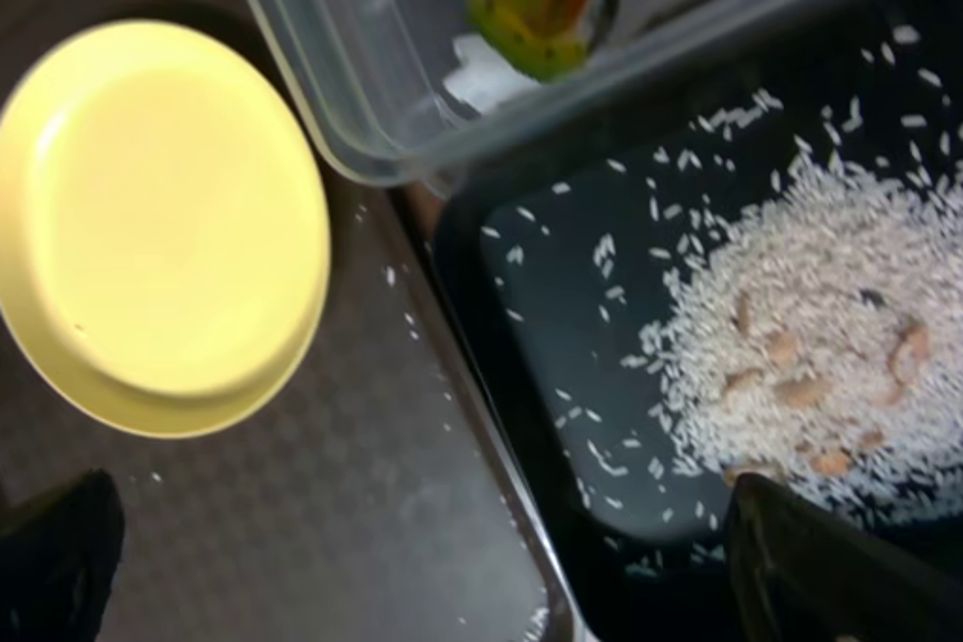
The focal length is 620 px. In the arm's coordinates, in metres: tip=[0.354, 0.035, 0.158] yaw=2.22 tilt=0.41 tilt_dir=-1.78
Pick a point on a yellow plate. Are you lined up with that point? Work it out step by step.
Yellow plate: pixel (153, 218)
Spot straight below the gripper: (527, 339)
Error right in the picture ≈ -0.177 m
Error up in the picture ≈ 0.049 m
Picture right, in the arm's axes = (cos(yaw), sin(yaw)) = (cos(2.22), sin(2.22)) = (-0.605, 0.797)
Picture up, in the arm's axes = (-sin(yaw), cos(yaw)) = (-0.797, -0.605)
Move = error right × picture right + error up × picture up = -0.177 × (-0.605, 0.797) + 0.049 × (-0.797, -0.605) = (0.068, -0.171) m
New position = tip + move = (0.354, 0.035) + (0.068, -0.171) = (0.422, -0.136) m
Distance to move = √(0.068² + (-0.171)²) = 0.184 m
Lined up (within 0.02 m)? 0.184 ≥ 0.02, so no
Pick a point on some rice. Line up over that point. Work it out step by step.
Rice: pixel (922, 253)
Spot straight below the gripper: (527, 339)
Error right in the picture ≈ 0.134 m
Error up in the picture ≈ 0.038 m
Picture right, in the arm's axes = (cos(yaw), sin(yaw)) = (cos(2.22), sin(2.22)) = (-0.605, 0.797)
Picture up, in the arm's axes = (-sin(yaw), cos(yaw)) = (-0.797, -0.605)
Move = error right × picture right + error up × picture up = 0.134 × (-0.605, 0.797) + 0.038 × (-0.797, -0.605) = (-0.111, 0.084) m
New position = tip + move = (0.354, 0.035) + (-0.111, 0.084) = (0.243, 0.119) m
Distance to move = √((-0.111)² + 0.084²) = 0.139 m
Lined up already (within 0.02 m)? 0.139 ≥ 0.02, so no
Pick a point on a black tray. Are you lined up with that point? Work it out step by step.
Black tray: pixel (812, 68)
Spot straight below the gripper: (527, 339)
Error right in the picture ≈ 0.096 m
Error up in the picture ≈ 0.100 m
Picture right, in the arm's axes = (cos(yaw), sin(yaw)) = (cos(2.22), sin(2.22)) = (-0.605, 0.797)
Picture up, in the arm's axes = (-sin(yaw), cos(yaw)) = (-0.797, -0.605)
Move = error right × picture right + error up × picture up = 0.096 × (-0.605, 0.797) + 0.100 × (-0.797, -0.605) = (-0.138, 0.016) m
New position = tip + move = (0.354, 0.035) + (-0.138, 0.016) = (0.216, 0.051) m
Distance to move = √((-0.138)² + 0.016²) = 0.139 m
Lined up (within 0.02 m)? 0.139 ≥ 0.02, so no
